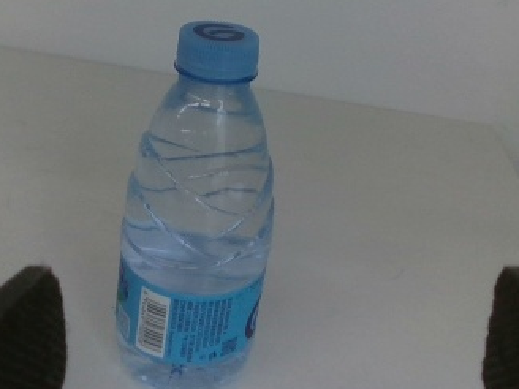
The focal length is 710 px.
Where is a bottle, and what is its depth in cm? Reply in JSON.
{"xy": [196, 231], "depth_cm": 27.9}
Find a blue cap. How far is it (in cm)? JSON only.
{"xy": [217, 45], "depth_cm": 26.8}
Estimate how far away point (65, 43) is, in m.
0.67
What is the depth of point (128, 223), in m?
0.29
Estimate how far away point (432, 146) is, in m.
0.60
